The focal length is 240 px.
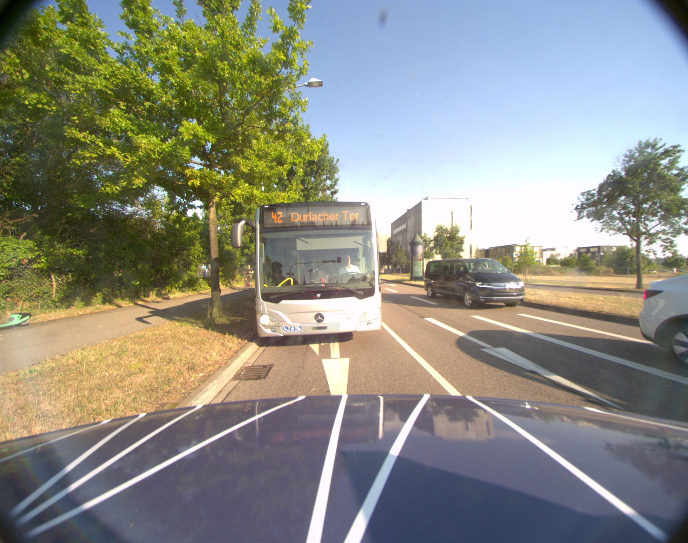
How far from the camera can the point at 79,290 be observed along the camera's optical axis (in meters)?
7.93

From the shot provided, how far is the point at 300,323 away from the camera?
4440 millimetres

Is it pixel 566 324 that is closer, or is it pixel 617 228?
pixel 566 324

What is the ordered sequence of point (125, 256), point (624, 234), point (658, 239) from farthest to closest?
1. point (624, 234)
2. point (658, 239)
3. point (125, 256)

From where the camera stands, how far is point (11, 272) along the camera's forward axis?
6.20m

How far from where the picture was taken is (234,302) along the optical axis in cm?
1136

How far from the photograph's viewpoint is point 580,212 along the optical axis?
20.9 metres

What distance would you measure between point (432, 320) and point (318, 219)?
5.21 meters

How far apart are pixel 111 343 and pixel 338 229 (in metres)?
5.48

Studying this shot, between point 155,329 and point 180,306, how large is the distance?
13.9 feet

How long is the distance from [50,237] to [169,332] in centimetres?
595

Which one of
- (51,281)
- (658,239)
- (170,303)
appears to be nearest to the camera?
(51,281)

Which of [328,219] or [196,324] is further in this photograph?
[196,324]

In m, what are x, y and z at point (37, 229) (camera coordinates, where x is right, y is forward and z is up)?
(-10.31, 8.09, 1.49)

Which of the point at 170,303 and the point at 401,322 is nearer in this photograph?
the point at 401,322

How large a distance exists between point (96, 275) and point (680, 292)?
14.6 metres

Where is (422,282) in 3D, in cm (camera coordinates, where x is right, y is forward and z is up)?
(769, 2420, -80)

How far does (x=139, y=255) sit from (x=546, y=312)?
16149 mm

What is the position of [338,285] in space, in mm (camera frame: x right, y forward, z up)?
(-126, 4616, -209)

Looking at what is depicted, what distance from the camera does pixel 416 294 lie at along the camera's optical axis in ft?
50.1

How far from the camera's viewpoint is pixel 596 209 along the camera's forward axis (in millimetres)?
18526

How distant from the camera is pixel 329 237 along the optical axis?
475 cm

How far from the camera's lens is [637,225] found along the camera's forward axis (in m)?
20.6
